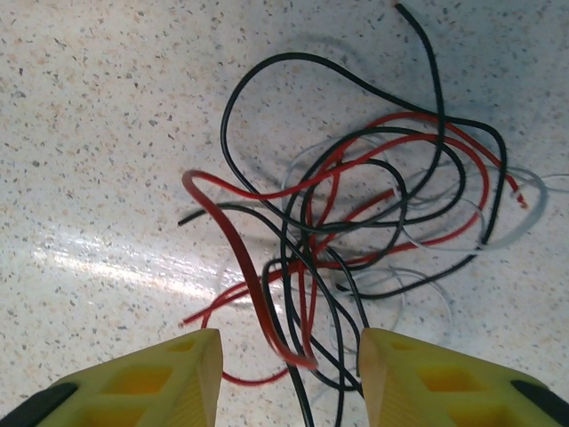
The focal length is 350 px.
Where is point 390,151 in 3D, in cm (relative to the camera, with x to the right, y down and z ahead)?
(6.1, -3.8, 20.1)

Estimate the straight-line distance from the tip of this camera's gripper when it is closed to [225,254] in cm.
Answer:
12.6

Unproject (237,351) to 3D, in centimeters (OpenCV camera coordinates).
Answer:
(-3.2, 8.9, 23.0)

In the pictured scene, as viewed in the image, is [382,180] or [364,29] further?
[382,180]

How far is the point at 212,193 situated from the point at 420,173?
124 millimetres

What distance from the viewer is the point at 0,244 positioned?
20.4 cm

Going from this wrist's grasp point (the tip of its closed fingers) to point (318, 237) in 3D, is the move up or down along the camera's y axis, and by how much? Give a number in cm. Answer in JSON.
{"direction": "up", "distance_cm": 2.3}

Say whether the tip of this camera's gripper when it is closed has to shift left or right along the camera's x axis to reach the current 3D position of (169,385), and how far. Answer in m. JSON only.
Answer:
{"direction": "left", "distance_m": 0.023}

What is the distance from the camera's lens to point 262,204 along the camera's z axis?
0.205 m

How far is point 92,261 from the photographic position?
0.210 meters

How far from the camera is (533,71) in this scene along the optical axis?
194mm

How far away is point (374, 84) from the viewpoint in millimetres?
192

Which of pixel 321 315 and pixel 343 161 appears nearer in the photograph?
pixel 343 161

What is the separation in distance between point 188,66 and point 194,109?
2.3cm

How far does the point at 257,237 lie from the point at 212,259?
0.101ft

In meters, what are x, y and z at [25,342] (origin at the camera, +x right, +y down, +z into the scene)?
(-0.167, 0.081, 0.221)

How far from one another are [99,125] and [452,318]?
0.815 ft

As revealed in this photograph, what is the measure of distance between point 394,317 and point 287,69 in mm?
167

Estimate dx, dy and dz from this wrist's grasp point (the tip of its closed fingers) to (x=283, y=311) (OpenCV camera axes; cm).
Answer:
(-0.3, 2.6, 13.1)

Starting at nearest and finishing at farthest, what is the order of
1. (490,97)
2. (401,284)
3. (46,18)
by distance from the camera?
(46,18), (490,97), (401,284)

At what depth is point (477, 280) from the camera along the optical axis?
0.225 meters

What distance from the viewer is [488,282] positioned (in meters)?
0.226

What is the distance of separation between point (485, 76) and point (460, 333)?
16.3 centimetres

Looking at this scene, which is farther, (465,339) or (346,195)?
(465,339)

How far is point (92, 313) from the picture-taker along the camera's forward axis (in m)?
0.218

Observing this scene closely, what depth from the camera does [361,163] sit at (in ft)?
0.625

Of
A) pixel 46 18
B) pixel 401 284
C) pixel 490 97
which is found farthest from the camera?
pixel 401 284
